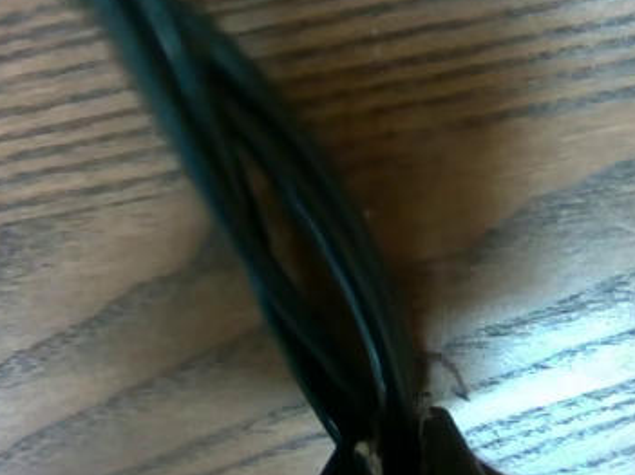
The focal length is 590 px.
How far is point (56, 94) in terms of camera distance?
0.090 meters

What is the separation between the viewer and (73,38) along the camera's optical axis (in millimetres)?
86

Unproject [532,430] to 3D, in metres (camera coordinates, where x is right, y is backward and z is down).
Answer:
(0.038, -0.099, 0.034)

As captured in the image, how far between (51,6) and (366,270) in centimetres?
5.7

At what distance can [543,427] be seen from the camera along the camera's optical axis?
99mm

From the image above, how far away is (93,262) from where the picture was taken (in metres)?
0.100

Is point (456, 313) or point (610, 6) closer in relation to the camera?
point (610, 6)

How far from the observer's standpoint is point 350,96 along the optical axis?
8.3 cm

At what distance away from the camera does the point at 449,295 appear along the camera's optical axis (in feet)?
0.302

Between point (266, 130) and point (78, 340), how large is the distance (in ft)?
0.165

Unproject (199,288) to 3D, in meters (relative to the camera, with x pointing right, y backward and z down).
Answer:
(-0.018, -0.098, 0.008)

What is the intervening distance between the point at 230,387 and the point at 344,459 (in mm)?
36

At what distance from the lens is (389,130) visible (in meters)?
0.084

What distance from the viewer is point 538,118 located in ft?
0.260

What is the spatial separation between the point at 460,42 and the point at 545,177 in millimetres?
23

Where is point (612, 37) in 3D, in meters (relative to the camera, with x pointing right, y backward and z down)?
(0.040, -0.073, -0.027)

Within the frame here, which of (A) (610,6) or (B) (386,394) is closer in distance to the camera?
(A) (610,6)

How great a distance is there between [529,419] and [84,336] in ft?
0.253

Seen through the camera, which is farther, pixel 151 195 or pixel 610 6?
pixel 151 195

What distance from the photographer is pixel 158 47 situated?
0.084 m

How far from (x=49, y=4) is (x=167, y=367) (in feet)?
0.191
